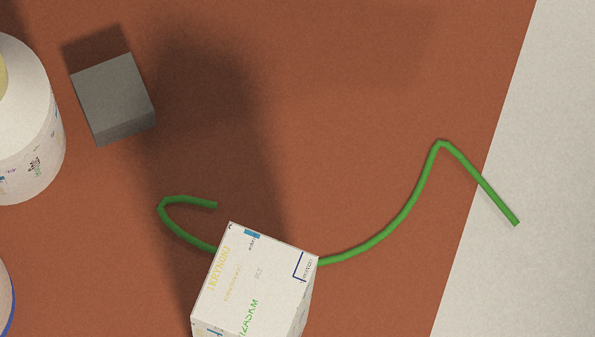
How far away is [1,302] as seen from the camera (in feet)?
3.525

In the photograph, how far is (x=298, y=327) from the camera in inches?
41.18

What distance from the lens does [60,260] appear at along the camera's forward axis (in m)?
1.132

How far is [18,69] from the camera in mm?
1035

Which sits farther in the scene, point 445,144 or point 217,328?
point 445,144

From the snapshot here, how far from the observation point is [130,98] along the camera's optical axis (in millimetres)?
1118

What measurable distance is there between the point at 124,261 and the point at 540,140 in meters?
0.211

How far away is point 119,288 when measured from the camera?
1130 millimetres

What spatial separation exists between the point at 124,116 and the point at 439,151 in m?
0.155

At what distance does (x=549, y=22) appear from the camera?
116.3 cm

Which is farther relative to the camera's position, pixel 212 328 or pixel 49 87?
pixel 49 87

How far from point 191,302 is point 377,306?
8.9 cm

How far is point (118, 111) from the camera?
3.663ft

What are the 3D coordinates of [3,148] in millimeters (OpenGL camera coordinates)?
(-129, 9, -1040)

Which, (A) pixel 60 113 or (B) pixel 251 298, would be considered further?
(A) pixel 60 113

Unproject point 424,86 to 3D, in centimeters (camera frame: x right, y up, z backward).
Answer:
(6.2, 4.0, -115.4)

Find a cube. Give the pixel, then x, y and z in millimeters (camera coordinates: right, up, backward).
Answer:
[114,100], at (-87, 32, -1117)

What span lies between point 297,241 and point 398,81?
9.4cm
